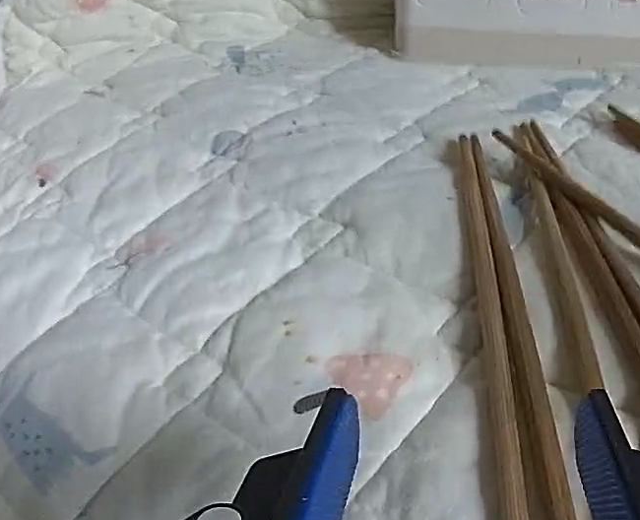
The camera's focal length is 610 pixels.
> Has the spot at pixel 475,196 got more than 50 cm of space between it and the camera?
Nope.
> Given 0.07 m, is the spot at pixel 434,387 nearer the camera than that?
Nope.
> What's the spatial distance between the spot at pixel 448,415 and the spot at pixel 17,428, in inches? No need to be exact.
The distance is about 6 in.
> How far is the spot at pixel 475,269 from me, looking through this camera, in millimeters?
About 213 mm from the camera.
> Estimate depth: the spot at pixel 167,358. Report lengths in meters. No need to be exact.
Estimated at 0.20 m.
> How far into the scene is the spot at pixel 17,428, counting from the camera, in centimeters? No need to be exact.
18 cm or so.
